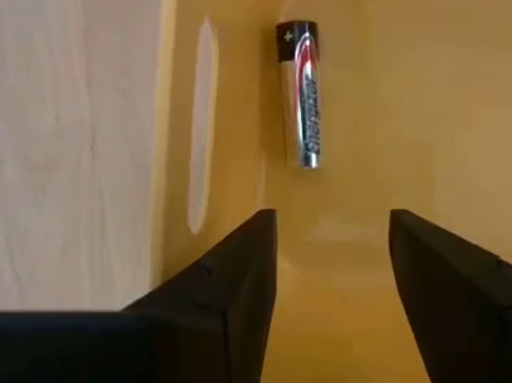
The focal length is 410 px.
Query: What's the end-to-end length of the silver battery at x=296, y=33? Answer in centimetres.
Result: about 5.0 centimetres
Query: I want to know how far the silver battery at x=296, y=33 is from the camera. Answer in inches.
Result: about 5.5 inches
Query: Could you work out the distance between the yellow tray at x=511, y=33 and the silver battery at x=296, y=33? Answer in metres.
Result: about 0.081 metres
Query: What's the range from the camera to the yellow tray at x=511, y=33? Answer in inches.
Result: about 6.0 inches
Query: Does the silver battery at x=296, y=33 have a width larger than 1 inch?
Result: no
